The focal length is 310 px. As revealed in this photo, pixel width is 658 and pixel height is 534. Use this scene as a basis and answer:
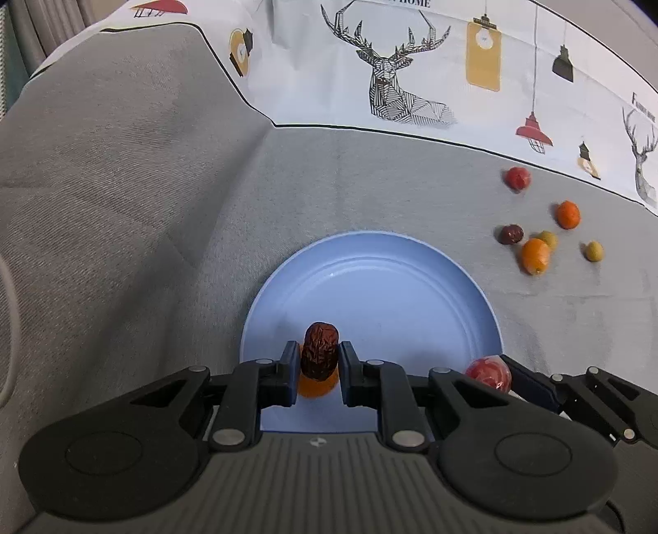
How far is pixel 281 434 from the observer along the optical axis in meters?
0.061

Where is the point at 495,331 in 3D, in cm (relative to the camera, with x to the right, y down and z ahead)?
(14.0, 4.6, 21.5)

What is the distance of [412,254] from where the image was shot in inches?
9.67

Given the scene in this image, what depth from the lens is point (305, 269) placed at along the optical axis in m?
0.235

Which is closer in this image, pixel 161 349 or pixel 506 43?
pixel 161 349

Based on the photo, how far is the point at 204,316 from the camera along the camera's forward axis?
219mm

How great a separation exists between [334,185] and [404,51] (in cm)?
25.8

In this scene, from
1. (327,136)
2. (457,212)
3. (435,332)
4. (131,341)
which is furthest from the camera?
(327,136)

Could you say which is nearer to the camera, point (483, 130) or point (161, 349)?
point (161, 349)

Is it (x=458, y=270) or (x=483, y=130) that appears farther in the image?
(x=483, y=130)

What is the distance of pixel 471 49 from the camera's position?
1.065 ft

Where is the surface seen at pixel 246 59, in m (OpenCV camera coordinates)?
(-0.087, -0.251, 0.286)

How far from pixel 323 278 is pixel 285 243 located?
0.048 m

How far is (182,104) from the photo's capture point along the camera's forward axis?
0.603 feet

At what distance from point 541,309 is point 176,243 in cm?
33.0

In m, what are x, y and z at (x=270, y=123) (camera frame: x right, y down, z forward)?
(-0.059, -0.178, 0.325)

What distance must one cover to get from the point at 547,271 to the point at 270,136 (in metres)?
0.348

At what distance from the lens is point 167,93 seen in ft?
0.555

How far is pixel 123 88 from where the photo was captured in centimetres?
14.3

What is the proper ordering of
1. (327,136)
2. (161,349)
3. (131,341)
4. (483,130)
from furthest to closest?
(483,130) → (327,136) → (161,349) → (131,341)

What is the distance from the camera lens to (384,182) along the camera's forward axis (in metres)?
0.306

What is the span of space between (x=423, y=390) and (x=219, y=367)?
0.160 meters

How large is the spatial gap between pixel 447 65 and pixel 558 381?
1.411 feet
